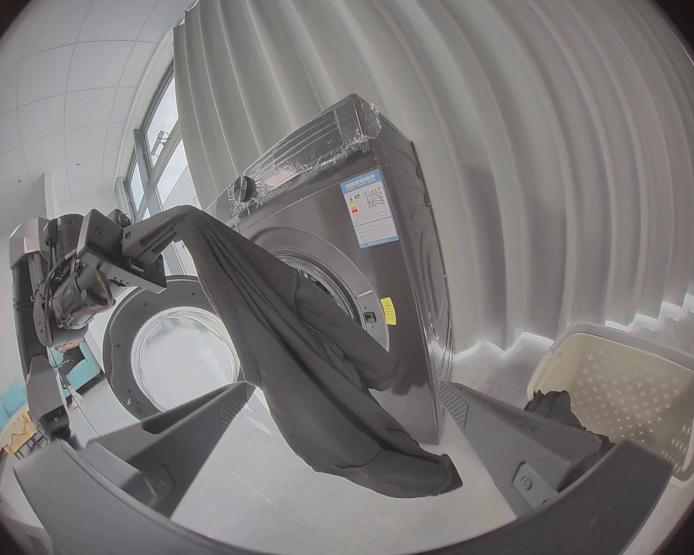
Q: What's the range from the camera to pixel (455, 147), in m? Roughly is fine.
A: Estimated at 0.57 meters.
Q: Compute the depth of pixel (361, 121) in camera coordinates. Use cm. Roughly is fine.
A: It's 25 centimeters away.
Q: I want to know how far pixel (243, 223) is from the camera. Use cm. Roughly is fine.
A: 45 centimeters from the camera.
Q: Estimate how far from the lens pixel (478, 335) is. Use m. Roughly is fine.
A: About 0.76 meters.
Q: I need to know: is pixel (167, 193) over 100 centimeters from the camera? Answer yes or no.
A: Yes.
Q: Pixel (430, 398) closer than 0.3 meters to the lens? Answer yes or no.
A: No.
